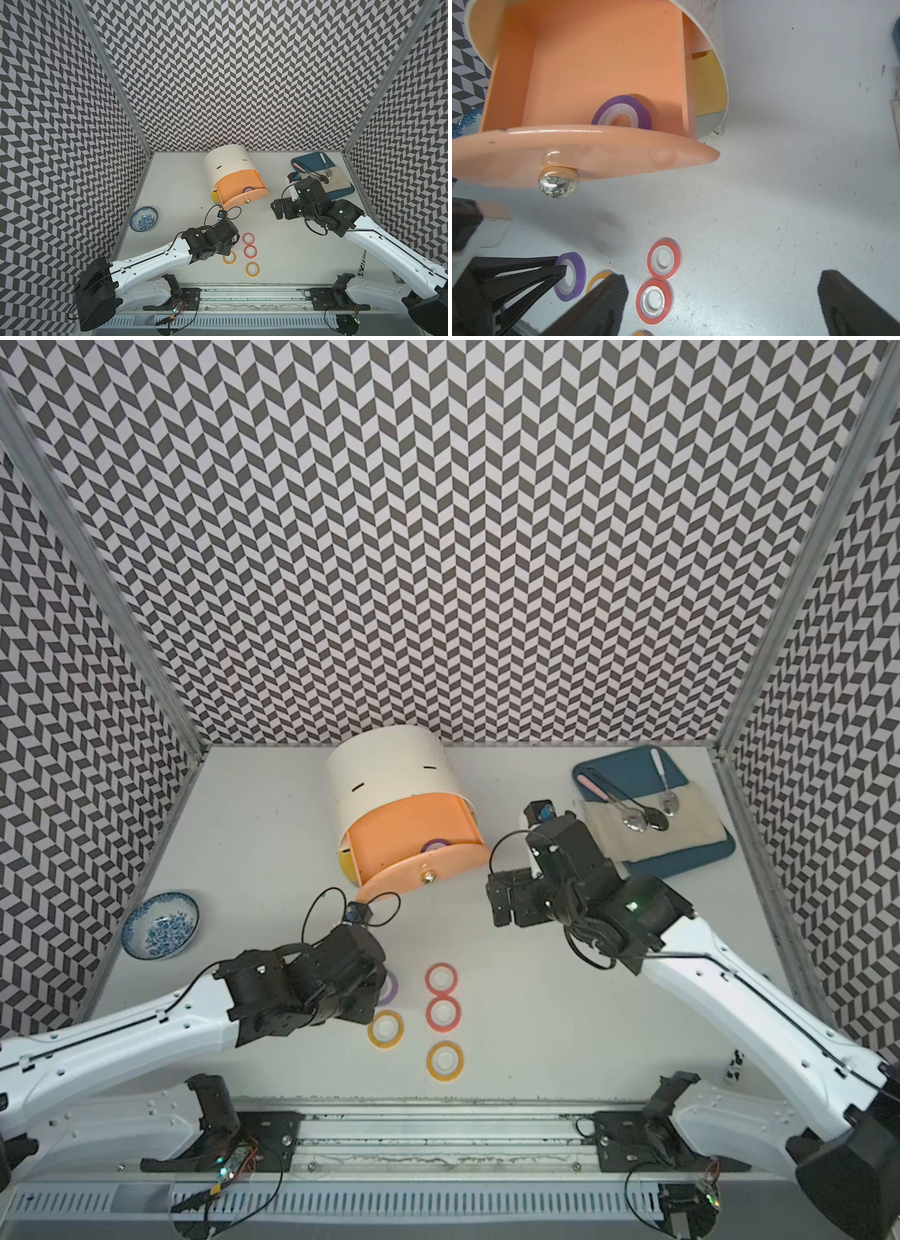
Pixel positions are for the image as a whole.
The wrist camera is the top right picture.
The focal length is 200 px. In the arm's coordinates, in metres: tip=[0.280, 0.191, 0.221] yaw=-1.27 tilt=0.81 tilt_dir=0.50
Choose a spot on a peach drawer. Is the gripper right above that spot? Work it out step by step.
Peach drawer: at (563, 149)
Where the gripper would land: (739, 249)
Offset right in the image ≈ -0.082 m
Offset up in the image ≈ 0.058 m
Image right, in the arm's axes = (cos(yaw), sin(yaw)) = (cos(-1.27), sin(-1.27)) = (0.296, -0.955)
Image up, in the arm's axes = (-sin(yaw), cos(yaw)) = (0.955, 0.296)
Move = offset right · image right + offset up · image up = -0.082 · (0.296, -0.955) + 0.058 · (0.955, 0.296) = (0.031, 0.095) m
Target = tip + move = (0.280, 0.191) + (0.031, 0.095) = (0.311, 0.286) m
Length of the move = √(0.031² + 0.095²) = 0.100 m
Lined up (within 0.02 m)? 0.100 ≥ 0.02, so no
